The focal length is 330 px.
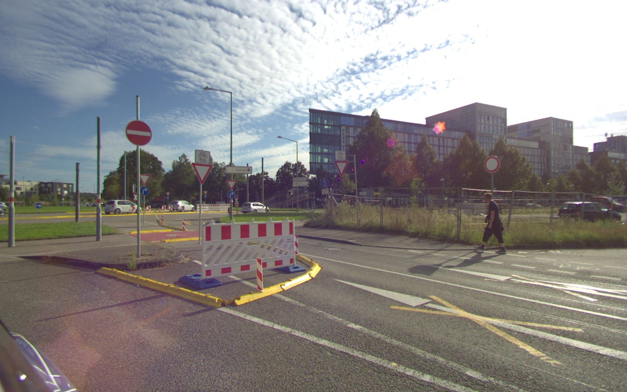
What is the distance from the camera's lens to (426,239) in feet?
41.0

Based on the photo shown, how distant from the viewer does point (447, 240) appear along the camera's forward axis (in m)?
12.0

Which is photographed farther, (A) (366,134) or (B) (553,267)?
(A) (366,134)

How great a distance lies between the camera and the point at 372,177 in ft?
151

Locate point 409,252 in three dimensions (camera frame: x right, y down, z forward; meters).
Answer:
(2.87, 1.64, 10.02)

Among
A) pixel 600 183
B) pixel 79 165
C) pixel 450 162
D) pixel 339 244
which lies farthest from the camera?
pixel 600 183

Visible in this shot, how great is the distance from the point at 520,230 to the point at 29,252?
16.0 m

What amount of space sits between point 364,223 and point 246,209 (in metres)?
22.6

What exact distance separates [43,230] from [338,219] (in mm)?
14162

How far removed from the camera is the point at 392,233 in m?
14.1

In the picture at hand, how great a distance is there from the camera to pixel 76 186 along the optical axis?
2055cm

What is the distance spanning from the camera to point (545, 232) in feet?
39.2

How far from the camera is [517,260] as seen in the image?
880 cm

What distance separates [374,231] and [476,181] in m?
47.4

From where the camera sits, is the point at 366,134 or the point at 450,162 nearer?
the point at 366,134

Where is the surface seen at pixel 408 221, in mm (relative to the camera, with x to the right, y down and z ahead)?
(3963, 1038, 14059)

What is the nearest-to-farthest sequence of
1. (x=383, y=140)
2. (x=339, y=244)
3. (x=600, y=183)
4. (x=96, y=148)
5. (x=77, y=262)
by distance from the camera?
(x=77, y=262)
(x=339, y=244)
(x=96, y=148)
(x=383, y=140)
(x=600, y=183)

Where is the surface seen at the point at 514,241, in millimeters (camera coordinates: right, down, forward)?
(6831, 1486, 11453)

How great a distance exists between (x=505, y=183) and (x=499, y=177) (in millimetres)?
1495

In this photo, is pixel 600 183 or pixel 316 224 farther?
pixel 600 183

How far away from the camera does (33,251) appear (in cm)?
973

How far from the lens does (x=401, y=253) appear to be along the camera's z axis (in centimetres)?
973

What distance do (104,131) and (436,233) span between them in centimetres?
1133
